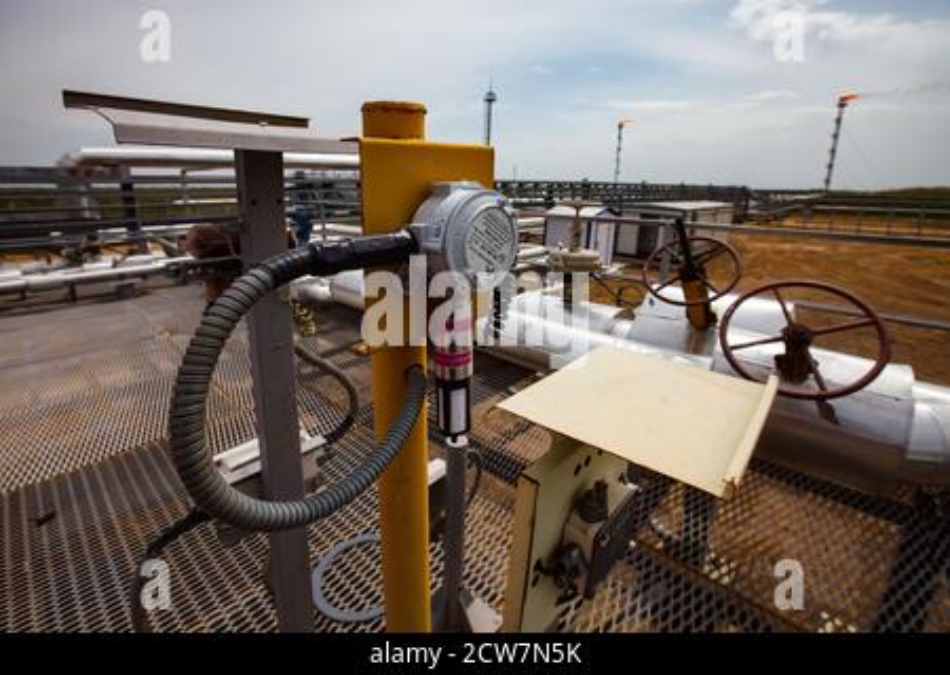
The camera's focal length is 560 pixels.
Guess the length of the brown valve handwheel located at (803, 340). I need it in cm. Approximately 52.4 centimetres.
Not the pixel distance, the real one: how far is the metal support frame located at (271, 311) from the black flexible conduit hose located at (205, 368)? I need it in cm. Approximately 26.2 centimetres.
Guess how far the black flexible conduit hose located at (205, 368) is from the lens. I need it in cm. Approximately 60.6 centimetres.
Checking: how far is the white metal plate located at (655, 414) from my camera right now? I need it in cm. Approximately 96.2 centimetres.
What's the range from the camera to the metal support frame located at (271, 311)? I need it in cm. Approximately 85.8 centimetres.
